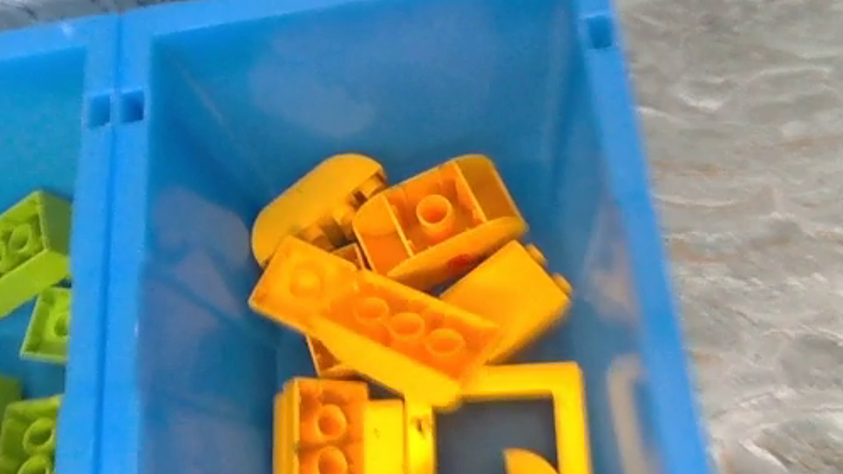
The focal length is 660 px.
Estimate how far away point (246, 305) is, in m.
0.26
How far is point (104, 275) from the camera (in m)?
0.18
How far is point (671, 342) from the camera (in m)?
0.16
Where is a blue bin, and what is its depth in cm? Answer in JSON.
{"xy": [413, 66], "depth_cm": 22.7}
